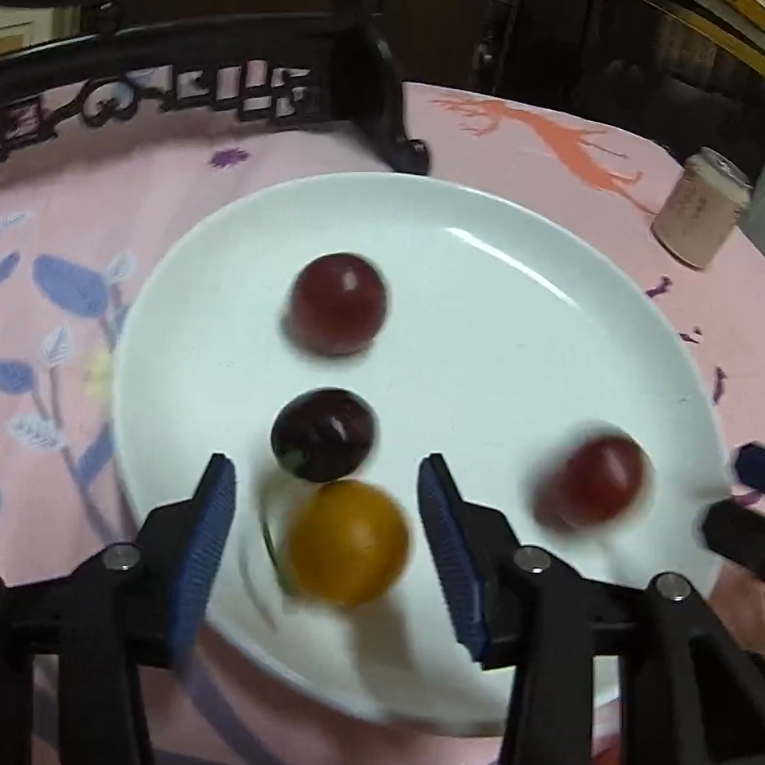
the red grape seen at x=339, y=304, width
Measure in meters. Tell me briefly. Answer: Maybe 0.038 m.
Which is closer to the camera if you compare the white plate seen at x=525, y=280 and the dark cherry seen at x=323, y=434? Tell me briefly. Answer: Closer: the dark cherry
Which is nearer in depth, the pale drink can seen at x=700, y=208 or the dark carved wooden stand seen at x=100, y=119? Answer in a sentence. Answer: The dark carved wooden stand is closer to the camera.
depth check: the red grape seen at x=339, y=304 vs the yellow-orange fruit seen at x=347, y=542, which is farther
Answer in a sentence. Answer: The red grape sits farther back.
